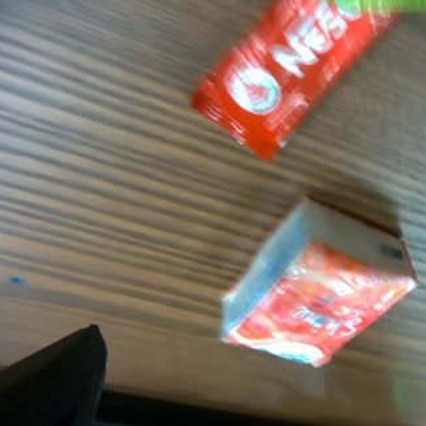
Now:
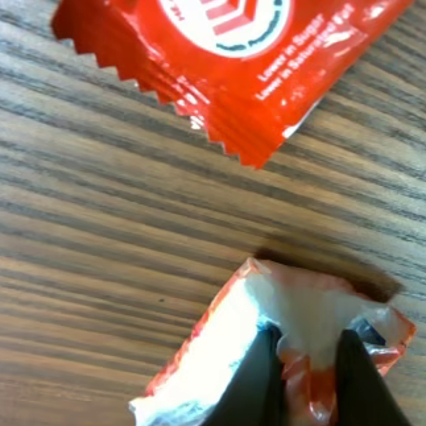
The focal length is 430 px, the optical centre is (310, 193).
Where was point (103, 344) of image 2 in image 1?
[171, 284]
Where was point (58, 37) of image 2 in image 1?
[187, 106]
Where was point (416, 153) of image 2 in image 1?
[346, 154]
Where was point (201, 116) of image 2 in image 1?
[244, 138]
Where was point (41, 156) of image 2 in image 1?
[160, 160]
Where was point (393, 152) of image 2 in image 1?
[335, 154]
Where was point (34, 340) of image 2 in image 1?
[129, 282]
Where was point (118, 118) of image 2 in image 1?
[201, 140]
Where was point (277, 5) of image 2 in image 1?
[276, 94]
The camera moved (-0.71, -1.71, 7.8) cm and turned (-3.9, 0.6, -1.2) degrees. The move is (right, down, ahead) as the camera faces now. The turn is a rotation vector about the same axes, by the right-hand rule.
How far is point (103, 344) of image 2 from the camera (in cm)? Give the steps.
Match in image 1: (171, 284)
Lens distortion: small
With the camera's turn undone = (171, 284) rotated by (3.9, -0.6, 1.2) degrees = (166, 251)
Parallax in y = 251 - 344 = -93 px
Pixels from centre = 251 - 193 = 58 px
Depth = (focal length × move down - pixels from centre × move ahead) / parallax = (430 × (-1.71) - 58 × 7.8) / (-93) = (-735.3 - 452.4) / (-93) = -1187.7 / (-93) = 12.8 cm
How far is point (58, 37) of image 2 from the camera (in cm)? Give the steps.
Match in image 1: (187, 106)
Lens distortion: small
With the camera's turn undone = (187, 106) rotated by (3.9, -0.6, 1.2) degrees = (182, 72)
Parallax in x = 182 - 58 = 124 px
Pixels from centre = 182 - 310 = -128 px
Depth = (focal length × move right - pixels from centre × move ahead) / parallax = (430 × (-0.71) - (-128) × 7.8) / 124 = (-305.3 - (-998.4)) / 124 = 693.1 / 124 = 5.6 cm
